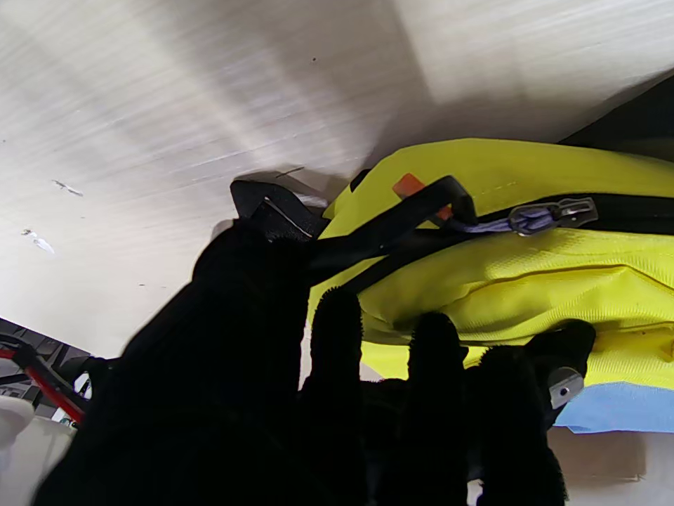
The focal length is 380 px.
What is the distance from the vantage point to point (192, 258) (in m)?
0.37

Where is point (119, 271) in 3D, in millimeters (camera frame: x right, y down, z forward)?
(-252, 22, 444)

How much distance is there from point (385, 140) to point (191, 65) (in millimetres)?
100

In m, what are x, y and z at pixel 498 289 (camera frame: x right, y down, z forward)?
(0.062, 0.014, 0.148)

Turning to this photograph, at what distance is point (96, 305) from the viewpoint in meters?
0.59

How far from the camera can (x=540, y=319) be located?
0.495 feet

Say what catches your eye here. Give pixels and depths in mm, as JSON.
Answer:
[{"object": "yellow fabric", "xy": [608, 281], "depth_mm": 153}, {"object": "black strap", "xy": [390, 224], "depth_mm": 121}]

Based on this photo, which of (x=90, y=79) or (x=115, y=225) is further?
(x=115, y=225)

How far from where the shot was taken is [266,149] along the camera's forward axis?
0.22 m

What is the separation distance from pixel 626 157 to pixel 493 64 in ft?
0.21

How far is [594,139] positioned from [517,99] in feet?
0.12

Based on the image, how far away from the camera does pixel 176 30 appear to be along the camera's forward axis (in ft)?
0.56

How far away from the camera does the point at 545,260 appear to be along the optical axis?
0.14 metres

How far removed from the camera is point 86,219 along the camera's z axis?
347mm

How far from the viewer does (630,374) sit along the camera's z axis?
0.586 feet

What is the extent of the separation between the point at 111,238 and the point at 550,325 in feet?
1.24

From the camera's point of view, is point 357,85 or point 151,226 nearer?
point 357,85

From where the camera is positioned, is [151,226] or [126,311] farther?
[126,311]
